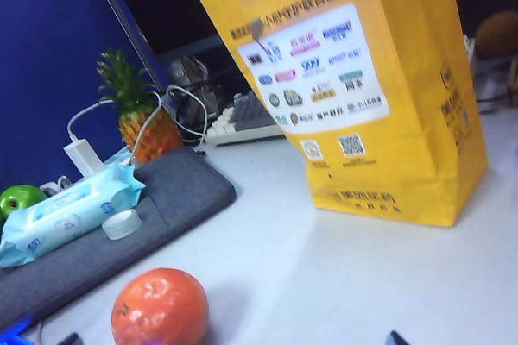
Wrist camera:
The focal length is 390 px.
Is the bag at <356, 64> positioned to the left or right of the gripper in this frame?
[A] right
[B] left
A
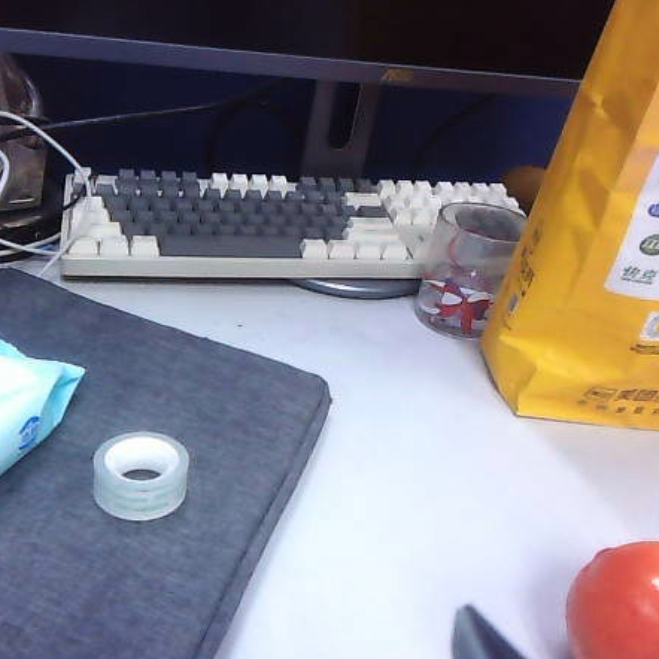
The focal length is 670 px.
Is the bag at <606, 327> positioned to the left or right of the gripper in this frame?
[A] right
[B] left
A
